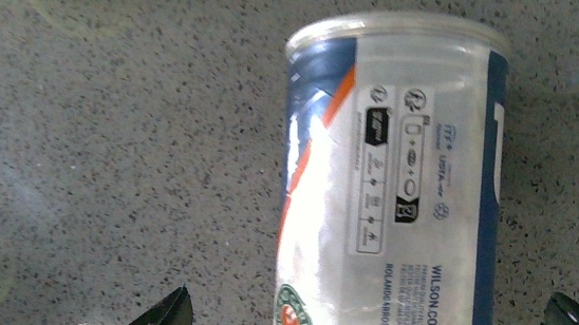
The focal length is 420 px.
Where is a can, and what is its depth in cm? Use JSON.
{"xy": [384, 298], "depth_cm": 11.2}
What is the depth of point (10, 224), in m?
0.248
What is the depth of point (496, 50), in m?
0.117
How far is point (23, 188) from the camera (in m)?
0.245
